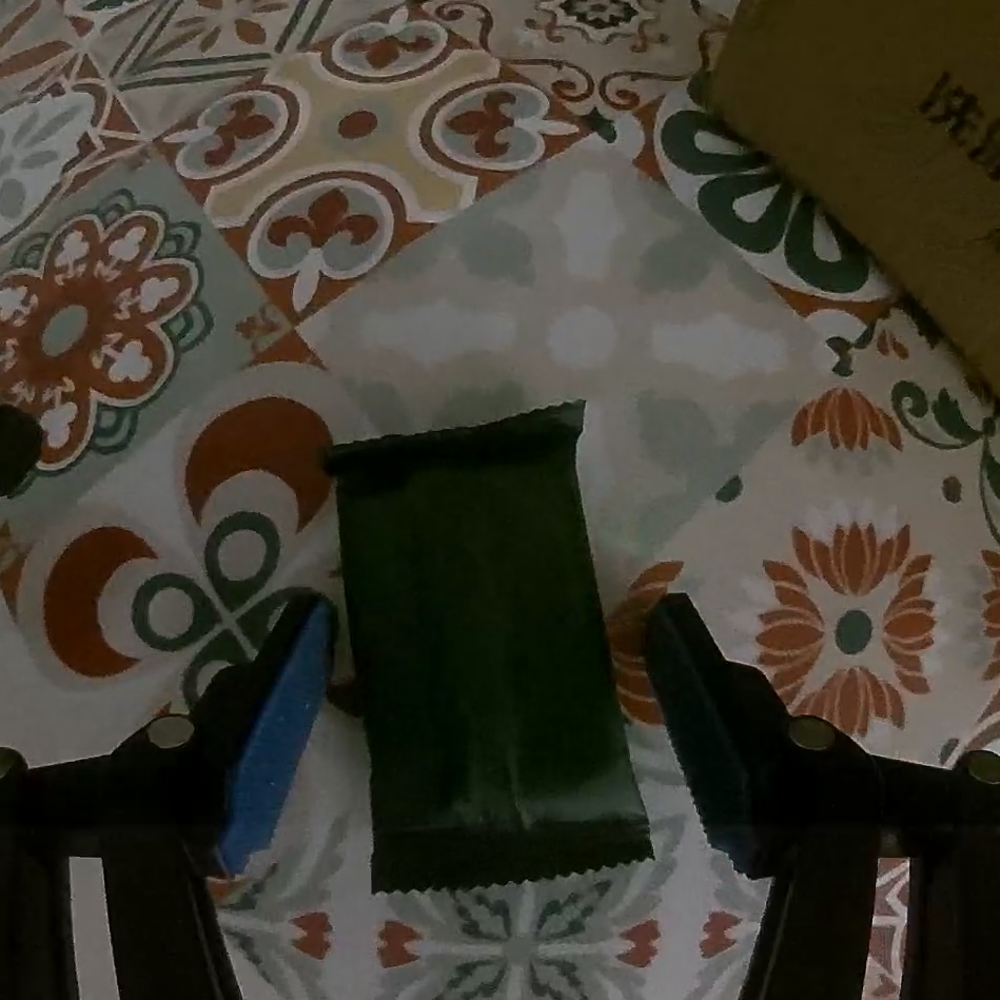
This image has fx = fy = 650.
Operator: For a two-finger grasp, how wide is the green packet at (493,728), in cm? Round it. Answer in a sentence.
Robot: The true width of the green packet at (493,728) is 5 centimeters.
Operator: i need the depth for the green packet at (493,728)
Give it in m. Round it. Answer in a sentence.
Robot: The camera is separated from the green packet at (493,728) by 0.11 meters.
